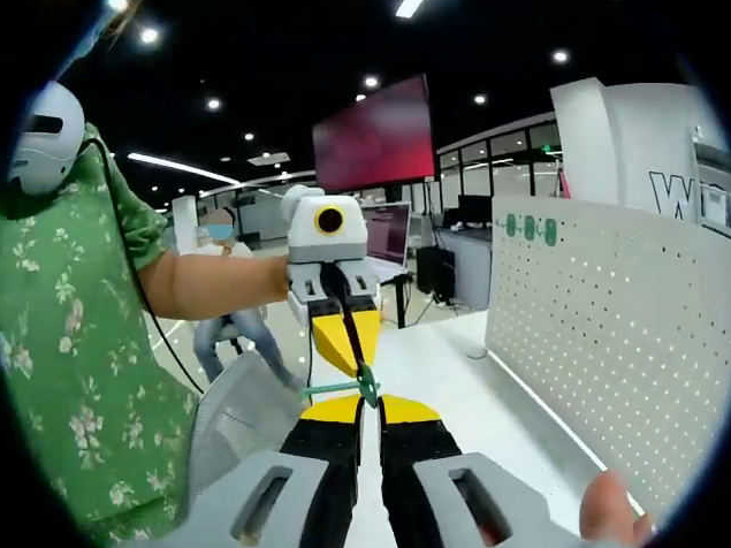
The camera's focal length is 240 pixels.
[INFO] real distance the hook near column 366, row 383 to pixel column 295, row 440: 72 mm
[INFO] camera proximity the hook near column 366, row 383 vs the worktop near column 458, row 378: the hook
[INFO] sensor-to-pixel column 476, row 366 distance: 488 mm
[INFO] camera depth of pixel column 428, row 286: 2785 mm
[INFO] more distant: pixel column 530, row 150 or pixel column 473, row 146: pixel column 473, row 146
